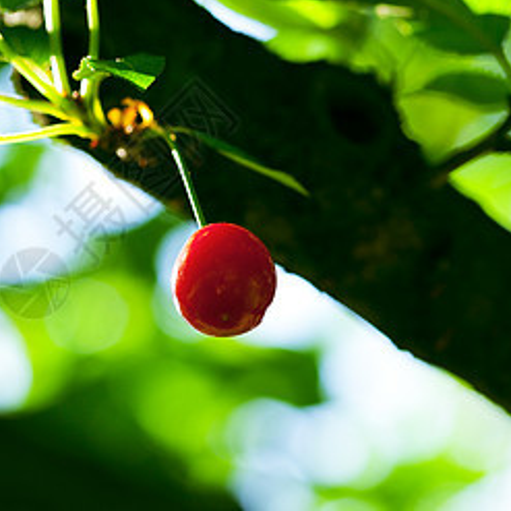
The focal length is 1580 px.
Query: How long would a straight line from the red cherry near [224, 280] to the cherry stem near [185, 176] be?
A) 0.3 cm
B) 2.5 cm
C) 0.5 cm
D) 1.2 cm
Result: B) 2.5 cm
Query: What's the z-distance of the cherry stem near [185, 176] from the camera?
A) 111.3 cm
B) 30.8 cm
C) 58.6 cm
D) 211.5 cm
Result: B) 30.8 cm
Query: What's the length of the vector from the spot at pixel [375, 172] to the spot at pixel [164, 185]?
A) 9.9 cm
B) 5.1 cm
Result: B) 5.1 cm
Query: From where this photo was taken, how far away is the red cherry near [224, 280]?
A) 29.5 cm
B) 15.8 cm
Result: A) 29.5 cm
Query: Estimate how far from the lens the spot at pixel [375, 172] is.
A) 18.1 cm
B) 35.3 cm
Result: B) 35.3 cm
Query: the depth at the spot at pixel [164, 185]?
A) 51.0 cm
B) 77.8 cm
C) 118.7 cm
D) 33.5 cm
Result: D) 33.5 cm
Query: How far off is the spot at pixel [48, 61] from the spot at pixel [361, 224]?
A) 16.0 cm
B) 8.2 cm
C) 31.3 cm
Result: B) 8.2 cm
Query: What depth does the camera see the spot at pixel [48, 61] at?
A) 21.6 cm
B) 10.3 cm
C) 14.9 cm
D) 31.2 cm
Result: D) 31.2 cm
